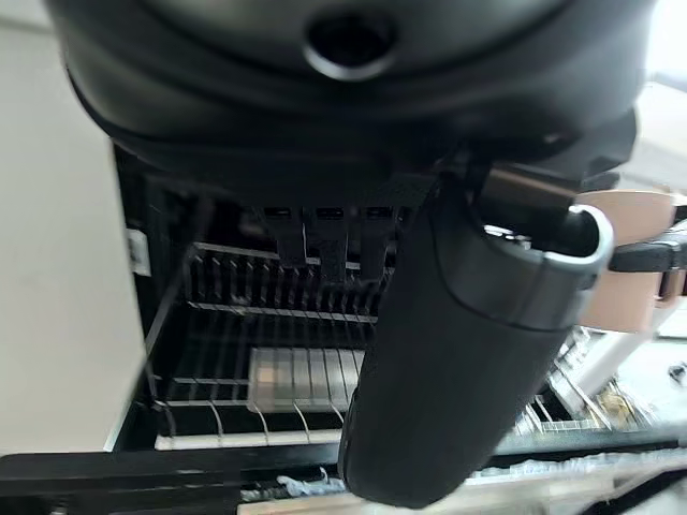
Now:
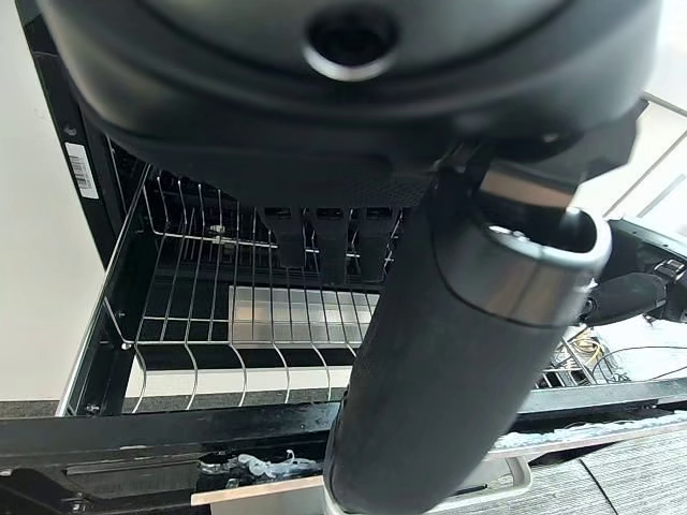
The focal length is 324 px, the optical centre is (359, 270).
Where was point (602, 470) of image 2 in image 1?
out of view
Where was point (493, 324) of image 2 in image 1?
on the gripper
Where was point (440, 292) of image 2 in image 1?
on the gripper
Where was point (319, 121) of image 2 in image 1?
on the gripper
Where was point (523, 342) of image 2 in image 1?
on the gripper
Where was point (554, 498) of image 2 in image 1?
out of view
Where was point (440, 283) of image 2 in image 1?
on the gripper
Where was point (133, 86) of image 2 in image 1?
on the gripper
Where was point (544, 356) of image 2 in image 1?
on the gripper
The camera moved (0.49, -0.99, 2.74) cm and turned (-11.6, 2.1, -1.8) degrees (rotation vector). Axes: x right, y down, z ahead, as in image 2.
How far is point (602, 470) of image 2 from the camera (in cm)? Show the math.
In image 1: out of view, so can't triangulate
Estimated depth ~ 86.3 cm
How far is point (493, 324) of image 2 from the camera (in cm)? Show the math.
In image 1: it moves with the camera, so can't triangulate
Estimated depth ~ 6.3 cm
